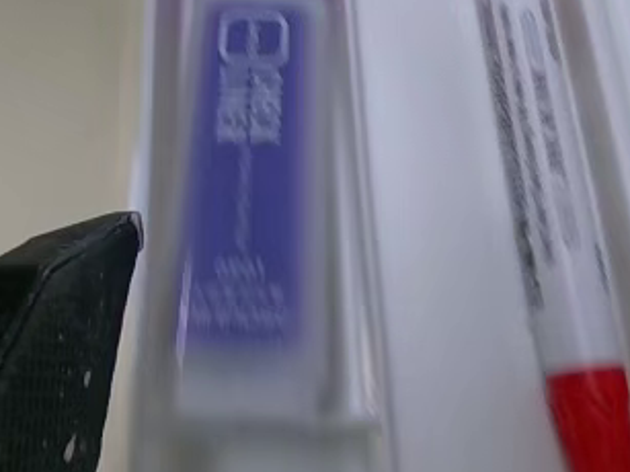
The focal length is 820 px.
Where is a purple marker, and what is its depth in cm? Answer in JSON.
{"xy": [251, 327], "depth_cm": 13.0}
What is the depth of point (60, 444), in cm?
7.7
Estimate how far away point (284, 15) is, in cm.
15.2
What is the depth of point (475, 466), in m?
0.135
